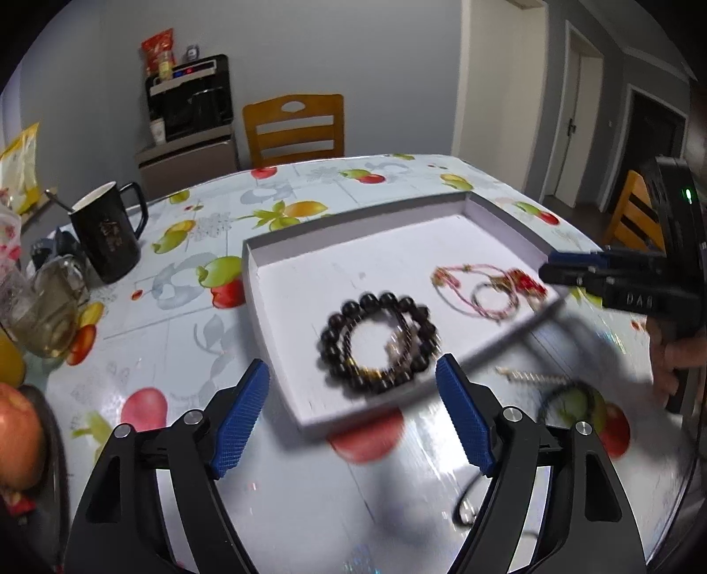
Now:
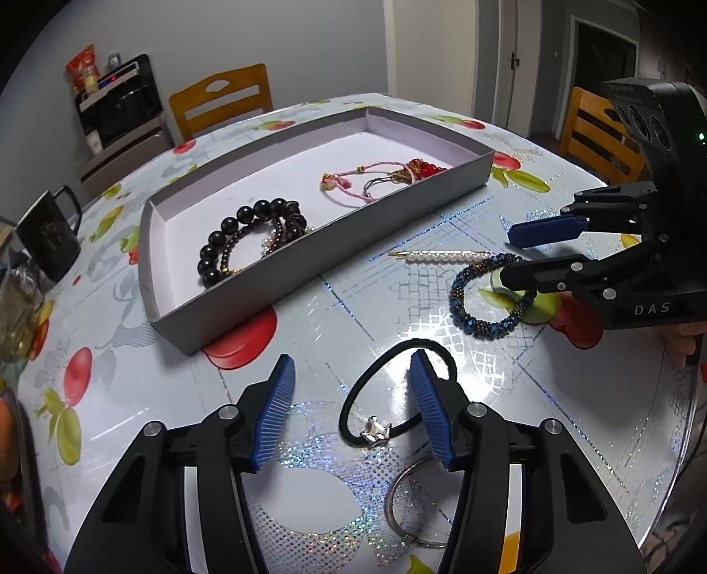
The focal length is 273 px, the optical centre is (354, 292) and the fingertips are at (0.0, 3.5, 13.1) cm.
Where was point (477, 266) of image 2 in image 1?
[557, 390]
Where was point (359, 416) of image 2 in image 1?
[467, 507]
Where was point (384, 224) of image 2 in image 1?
[497, 348]
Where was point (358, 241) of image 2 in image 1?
[477, 361]
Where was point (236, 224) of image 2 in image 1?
[358, 310]
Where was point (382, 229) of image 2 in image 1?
[495, 350]
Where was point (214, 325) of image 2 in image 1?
[351, 426]
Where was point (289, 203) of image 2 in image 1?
[418, 306]
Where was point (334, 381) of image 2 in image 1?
[453, 482]
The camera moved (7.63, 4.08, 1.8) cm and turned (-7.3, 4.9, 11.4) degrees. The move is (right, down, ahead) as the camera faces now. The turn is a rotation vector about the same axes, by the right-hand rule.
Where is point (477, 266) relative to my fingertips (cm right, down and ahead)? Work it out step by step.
In image 1: (557, 390)
Lens distortion: too large to triangulate
Estimated depth ~ 16.2 cm
Right of the camera ~ 7.9 cm
Down from the camera ~ -1.6 cm
Offset = (right, down, depth) - fingertips = (7.9, -1.6, 16.2) - (0.0, 3.5, 13.1) = (7.9, -5.1, 3.1) cm
Between the fingers? no
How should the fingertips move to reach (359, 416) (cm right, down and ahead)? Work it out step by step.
In image 1: (467, 507)
Lens distortion: too large to triangulate
Estimated depth ~ 11.5 cm
Right of the camera ~ 0.2 cm
Down from the camera ~ 5.6 cm
Offset = (right, down, depth) - fingertips = (0.2, 5.6, 11.5) - (0.0, 3.5, 13.1) = (0.2, 2.1, -1.6) cm
Between the fingers? maybe
